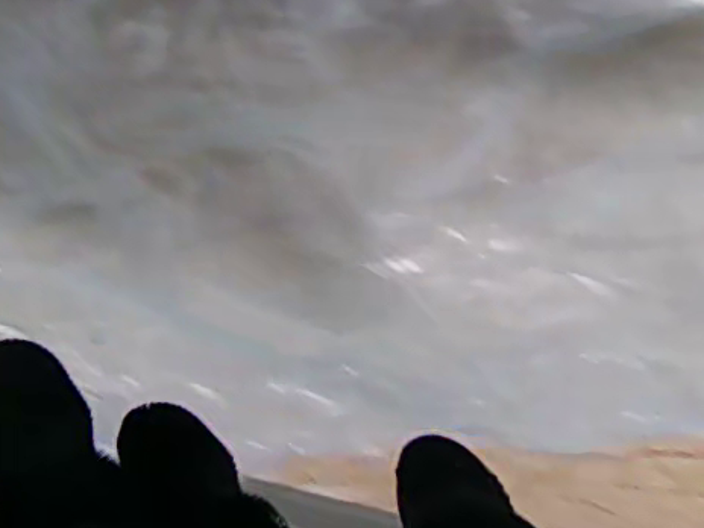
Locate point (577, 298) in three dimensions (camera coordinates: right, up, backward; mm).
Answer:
(56, -8, -210)

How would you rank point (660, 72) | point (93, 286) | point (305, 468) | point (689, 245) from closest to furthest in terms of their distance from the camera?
point (660, 72) < point (689, 245) < point (93, 286) < point (305, 468)

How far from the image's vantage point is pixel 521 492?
13.26 inches

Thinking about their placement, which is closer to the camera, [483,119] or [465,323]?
[483,119]

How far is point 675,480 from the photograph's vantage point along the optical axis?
30.5 centimetres

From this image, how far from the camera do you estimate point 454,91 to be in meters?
0.155

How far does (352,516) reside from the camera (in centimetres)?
37.2

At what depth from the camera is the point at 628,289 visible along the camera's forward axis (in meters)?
0.205

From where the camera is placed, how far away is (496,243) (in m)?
0.195

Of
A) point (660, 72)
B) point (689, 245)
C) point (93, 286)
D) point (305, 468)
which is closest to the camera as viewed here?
point (660, 72)

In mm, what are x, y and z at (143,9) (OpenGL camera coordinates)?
(-38, 47, -147)

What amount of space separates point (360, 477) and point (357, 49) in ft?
0.762

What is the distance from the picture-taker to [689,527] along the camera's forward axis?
1.143ft

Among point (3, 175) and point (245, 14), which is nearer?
point (245, 14)

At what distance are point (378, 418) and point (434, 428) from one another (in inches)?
0.77

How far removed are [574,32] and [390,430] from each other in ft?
0.617

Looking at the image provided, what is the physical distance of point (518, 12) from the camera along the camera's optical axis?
13.8 cm

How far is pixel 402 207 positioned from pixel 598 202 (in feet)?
0.138

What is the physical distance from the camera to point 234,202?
19.5 centimetres

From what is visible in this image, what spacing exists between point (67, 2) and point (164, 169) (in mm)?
49

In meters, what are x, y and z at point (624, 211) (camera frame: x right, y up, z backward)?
(0.058, 0.012, -0.179)

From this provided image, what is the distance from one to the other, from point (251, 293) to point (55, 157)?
67 millimetres

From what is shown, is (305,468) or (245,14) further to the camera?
(305,468)
